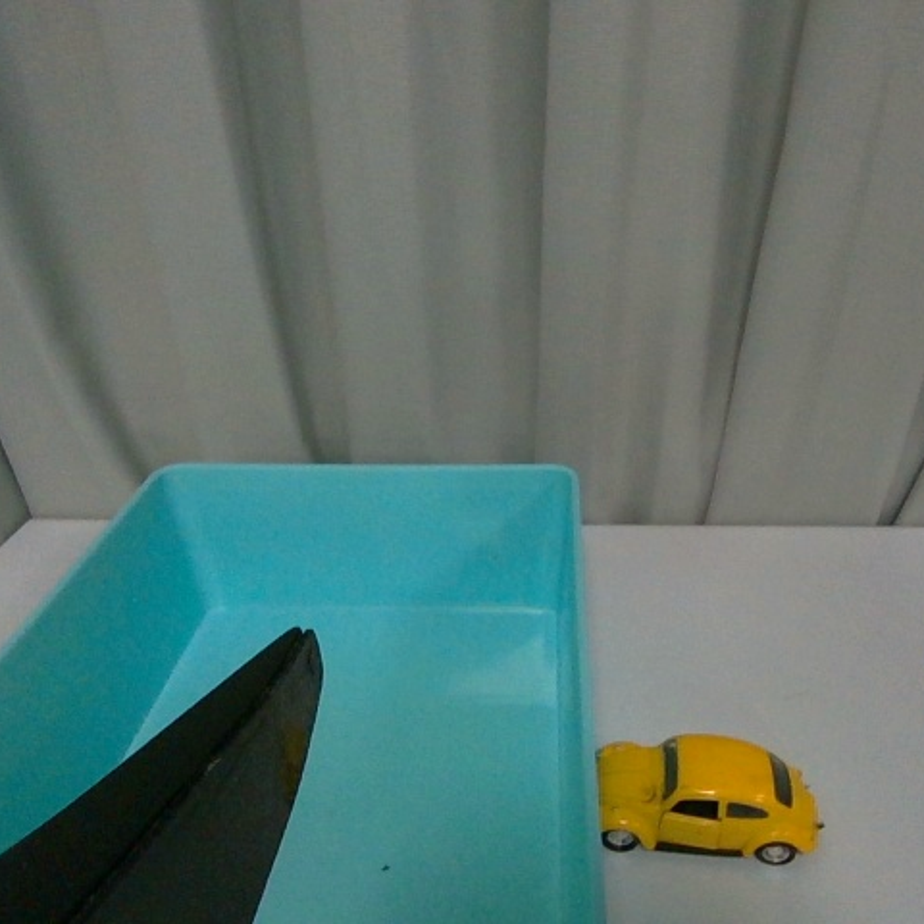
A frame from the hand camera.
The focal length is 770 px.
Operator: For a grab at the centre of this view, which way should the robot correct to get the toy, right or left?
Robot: Right.
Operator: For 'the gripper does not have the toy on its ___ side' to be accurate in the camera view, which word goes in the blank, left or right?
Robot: Left.
